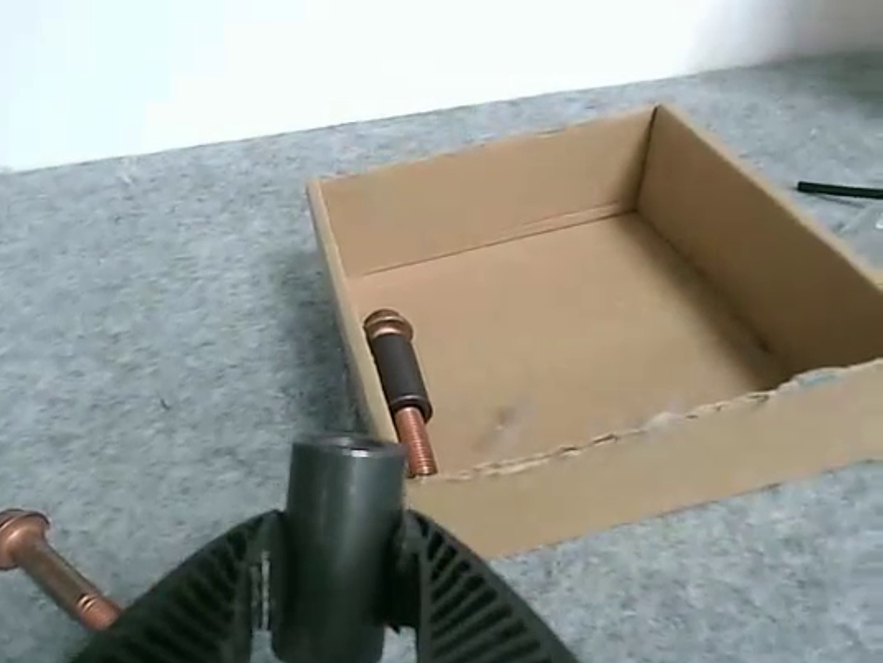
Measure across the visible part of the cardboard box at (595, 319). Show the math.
Real size ≈ 15.5 cm
Edge pixels: (358, 381), (848, 254)
Size in pixels = √((848 − 358)² + (381 − 254)²) = 506 px
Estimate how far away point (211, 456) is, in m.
0.26
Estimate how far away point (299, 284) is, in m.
0.33
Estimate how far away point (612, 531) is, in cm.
22.5
